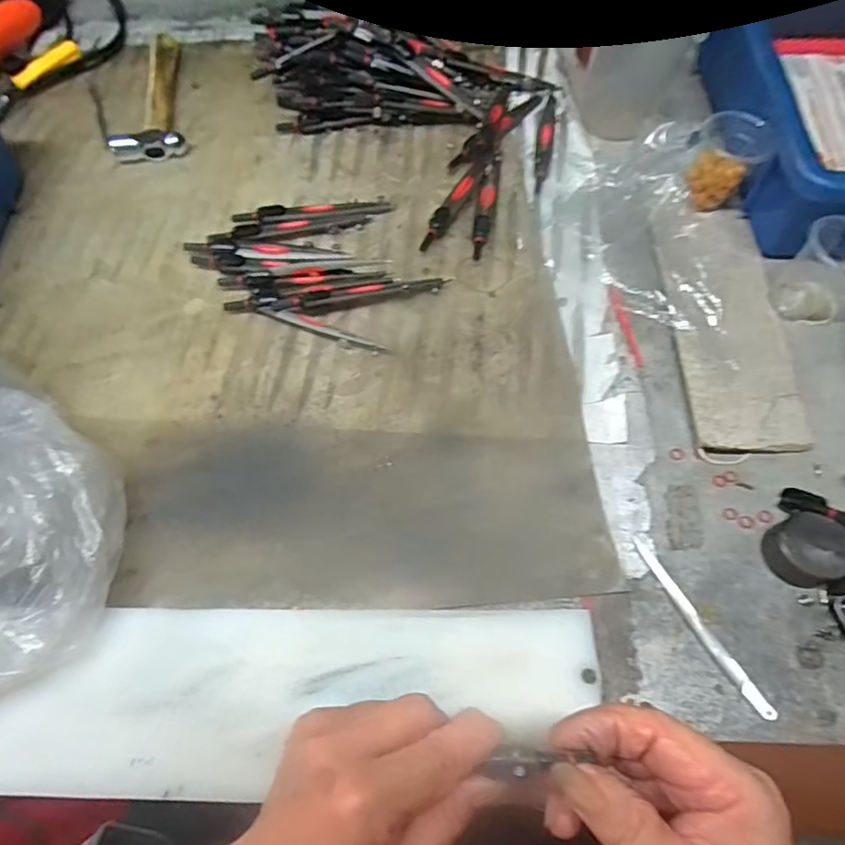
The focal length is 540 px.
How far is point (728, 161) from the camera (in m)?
0.38
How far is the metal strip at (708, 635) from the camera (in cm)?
29.8
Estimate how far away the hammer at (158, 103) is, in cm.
50.0
